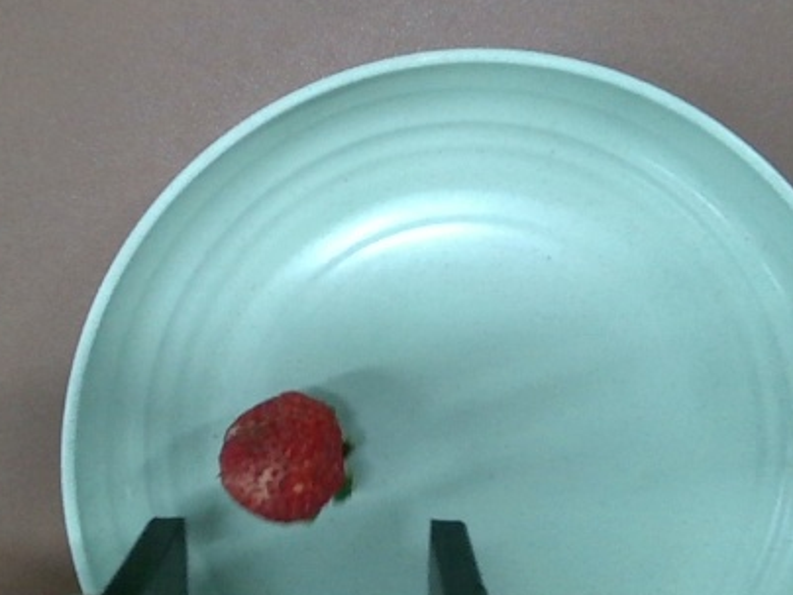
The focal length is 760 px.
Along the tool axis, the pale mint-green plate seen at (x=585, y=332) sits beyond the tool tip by 1.6 inches.
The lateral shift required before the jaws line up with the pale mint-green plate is 2.8 inches to the right.
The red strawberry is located 1.0 inches from the end effector's fingertips.
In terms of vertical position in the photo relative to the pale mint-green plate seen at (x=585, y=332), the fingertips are further down.
